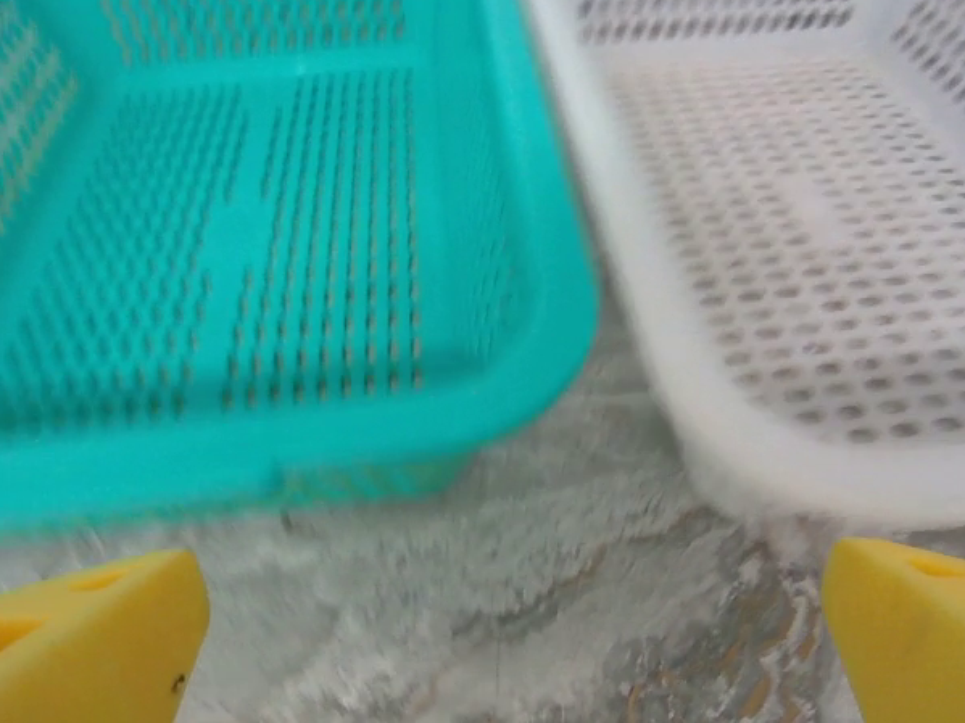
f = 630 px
If the teal basket at 292,271 were pushed a little toward the left edge of the frame, would it get farther from the centre? Yes.
Would tapping the white basket at 793,119 from the right move it closer to the middle of the image? Yes.
